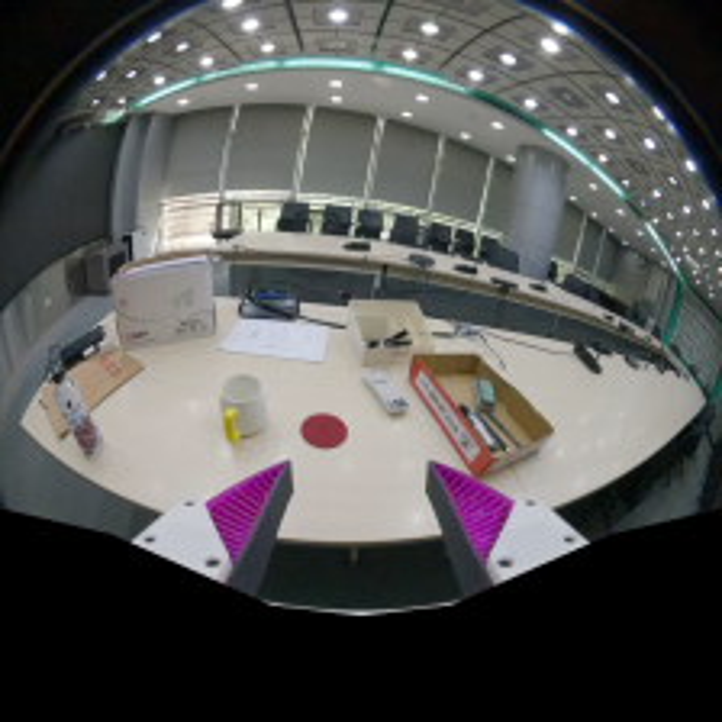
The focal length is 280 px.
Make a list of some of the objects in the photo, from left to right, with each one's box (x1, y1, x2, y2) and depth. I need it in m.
1. white cardboard box: [113, 255, 216, 348]; 0.623 m
2. white paper sheet: [219, 319, 329, 361]; 0.780 m
3. white mug: [219, 374, 268, 442]; 0.519 m
4. black office chair: [277, 203, 309, 232]; 4.205 m
5. red round coaster: [300, 416, 348, 448]; 0.532 m
6. black office chair: [322, 206, 351, 235]; 4.386 m
7. beige plastic bin: [348, 300, 435, 367]; 0.795 m
8. black office chair: [355, 210, 384, 239]; 4.915 m
9. white remote control: [364, 367, 409, 416]; 0.630 m
10. black office chair: [390, 216, 419, 245]; 4.916 m
11. black office chair: [422, 222, 451, 255]; 5.368 m
12. black office chair: [454, 229, 477, 261]; 5.626 m
13. green small box: [477, 377, 496, 409]; 0.670 m
14. black office chair: [480, 235, 500, 261]; 5.747 m
15. black office chair: [487, 245, 519, 274]; 3.297 m
16. black office chair: [561, 274, 587, 297]; 3.245 m

